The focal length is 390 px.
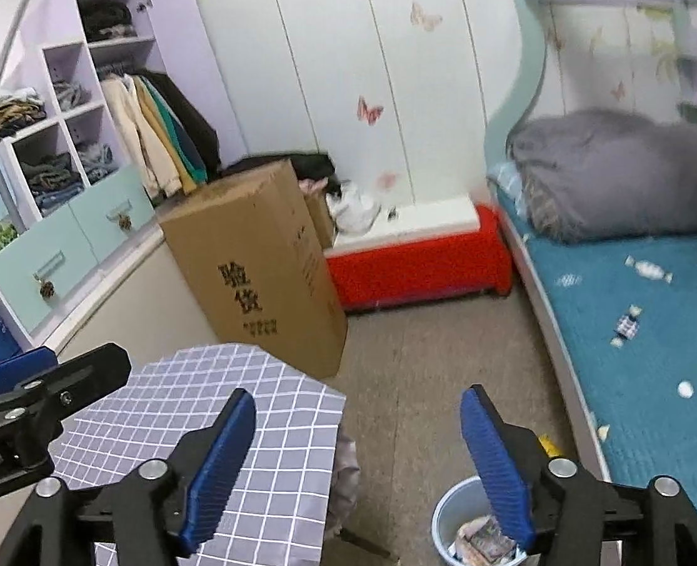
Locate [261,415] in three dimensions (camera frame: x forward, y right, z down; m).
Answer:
(0.533, -0.128, 0.194)

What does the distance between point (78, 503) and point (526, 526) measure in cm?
9.7

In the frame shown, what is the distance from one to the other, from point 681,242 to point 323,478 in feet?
4.40

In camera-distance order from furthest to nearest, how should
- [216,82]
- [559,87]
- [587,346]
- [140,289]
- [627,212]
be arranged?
[216,82] → [559,87] → [140,289] → [627,212] → [587,346]

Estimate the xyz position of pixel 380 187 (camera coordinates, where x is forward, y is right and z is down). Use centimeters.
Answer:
(183.4, 15.3, -46.7)

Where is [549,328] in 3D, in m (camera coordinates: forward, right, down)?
(0.969, 0.561, 0.124)

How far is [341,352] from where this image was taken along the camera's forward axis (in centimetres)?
166.5

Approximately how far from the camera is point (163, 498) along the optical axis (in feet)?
0.22

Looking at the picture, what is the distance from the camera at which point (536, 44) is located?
1301 mm

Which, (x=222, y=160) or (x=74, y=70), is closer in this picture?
(x=74, y=70)

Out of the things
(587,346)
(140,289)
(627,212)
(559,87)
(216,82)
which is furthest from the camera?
(216,82)

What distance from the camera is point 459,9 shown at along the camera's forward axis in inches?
51.39

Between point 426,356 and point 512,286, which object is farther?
point 512,286

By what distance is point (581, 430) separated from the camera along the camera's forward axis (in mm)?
700

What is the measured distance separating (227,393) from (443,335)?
45.81 inches

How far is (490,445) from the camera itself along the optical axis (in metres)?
0.09

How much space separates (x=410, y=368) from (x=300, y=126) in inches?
47.22

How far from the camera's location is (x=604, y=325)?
81.5 cm

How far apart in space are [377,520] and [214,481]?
1125mm

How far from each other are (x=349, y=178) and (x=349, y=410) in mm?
1076

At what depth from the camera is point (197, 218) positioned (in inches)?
48.16

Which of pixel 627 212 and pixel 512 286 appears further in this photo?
pixel 512 286

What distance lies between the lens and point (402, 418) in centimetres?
129.6
